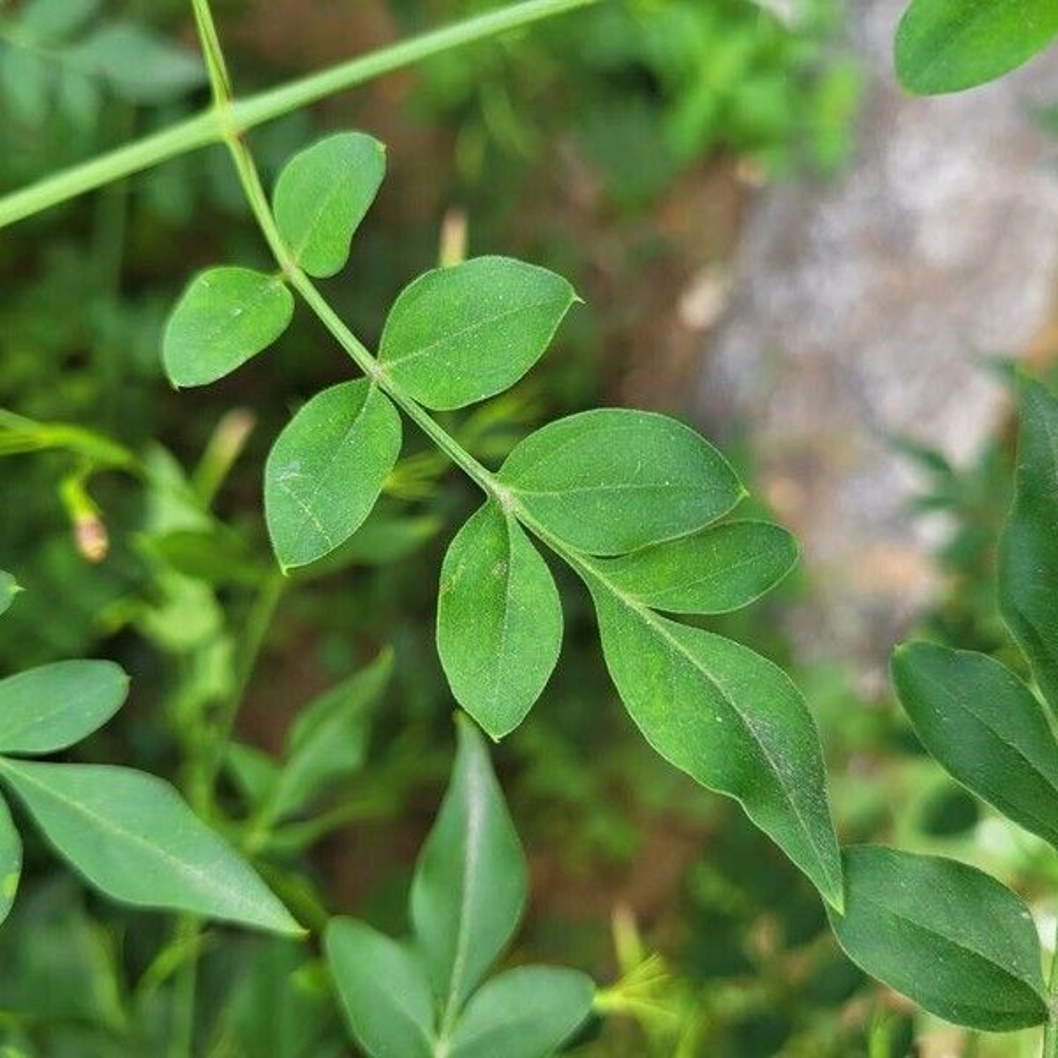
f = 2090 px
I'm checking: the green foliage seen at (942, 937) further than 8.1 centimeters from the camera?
yep
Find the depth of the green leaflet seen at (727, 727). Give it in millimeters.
164 millimeters, roughly.
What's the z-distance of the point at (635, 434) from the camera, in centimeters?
16.7 centimeters or so.
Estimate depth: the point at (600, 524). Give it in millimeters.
Looks like 169 millimeters.
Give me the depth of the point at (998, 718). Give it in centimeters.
Its depth is about 17.1 centimeters.
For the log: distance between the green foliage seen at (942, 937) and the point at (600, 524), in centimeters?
Roughly 4.4 centimeters.
